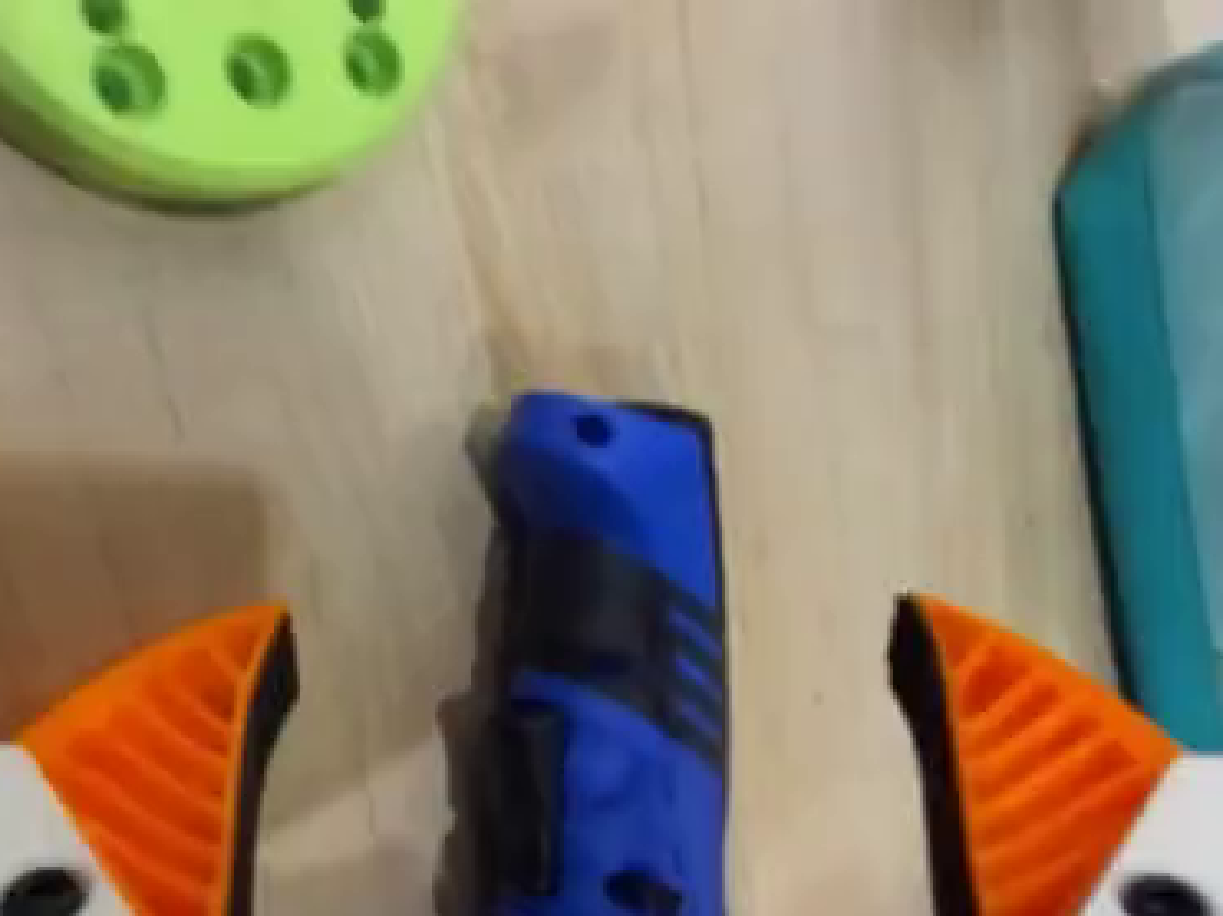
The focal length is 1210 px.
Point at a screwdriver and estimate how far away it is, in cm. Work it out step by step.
Pixel: (588, 710)
Opposite edges: (480, 779), (723, 795)
Size in pixels = sqrt((723 - 480)^2 + (795 - 779)^2) = 244 px
True size ≈ 4.5 cm
Distance from the camera = focal length * true size / size in pixels = 1210 * 4.5 / 244 = 22.3 cm
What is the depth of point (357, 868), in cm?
22.4
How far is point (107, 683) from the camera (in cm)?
17.9
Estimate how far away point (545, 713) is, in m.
0.211
